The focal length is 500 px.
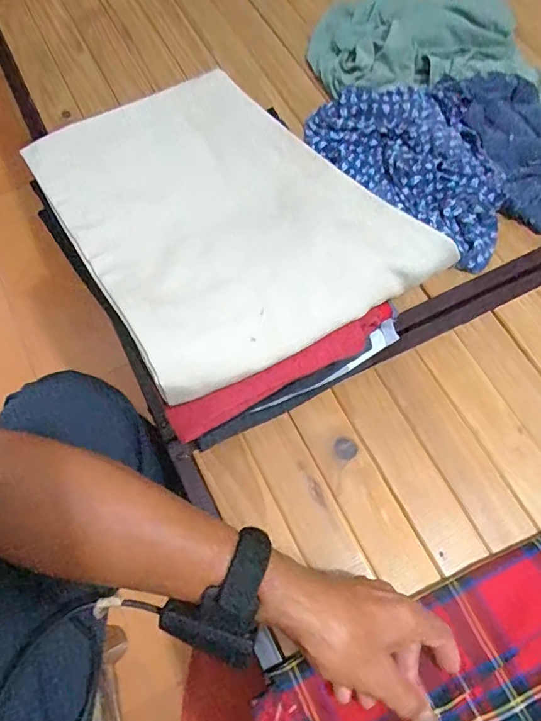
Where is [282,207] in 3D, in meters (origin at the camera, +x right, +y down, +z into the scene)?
(0.011, -0.138, 0.450)

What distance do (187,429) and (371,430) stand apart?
18.6cm

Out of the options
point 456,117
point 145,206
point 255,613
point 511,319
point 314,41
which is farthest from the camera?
point 314,41

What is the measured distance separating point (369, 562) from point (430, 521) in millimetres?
68

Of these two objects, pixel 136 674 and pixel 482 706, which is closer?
pixel 482 706

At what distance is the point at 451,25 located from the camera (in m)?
0.66

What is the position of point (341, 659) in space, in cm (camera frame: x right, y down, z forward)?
(4.5, 19.1, 31.7)

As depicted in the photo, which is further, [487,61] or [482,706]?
[487,61]

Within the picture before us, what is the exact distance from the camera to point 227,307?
0.39 meters

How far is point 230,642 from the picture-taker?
0.36 meters

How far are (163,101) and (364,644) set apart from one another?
0.52m

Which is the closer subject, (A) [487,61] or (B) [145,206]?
(B) [145,206]

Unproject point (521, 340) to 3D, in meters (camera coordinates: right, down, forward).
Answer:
(0.267, -0.021, 0.528)

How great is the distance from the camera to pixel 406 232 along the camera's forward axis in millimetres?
431

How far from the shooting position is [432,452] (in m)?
0.47

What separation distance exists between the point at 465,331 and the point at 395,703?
348 mm

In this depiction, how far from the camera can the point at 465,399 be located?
498 millimetres

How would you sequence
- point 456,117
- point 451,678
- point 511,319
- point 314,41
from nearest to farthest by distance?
point 451,678 → point 511,319 → point 456,117 → point 314,41

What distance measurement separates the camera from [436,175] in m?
0.58

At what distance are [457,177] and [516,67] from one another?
21.5 centimetres

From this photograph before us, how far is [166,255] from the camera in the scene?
1.364ft

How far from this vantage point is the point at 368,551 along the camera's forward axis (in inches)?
17.13

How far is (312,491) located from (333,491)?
0.061 ft
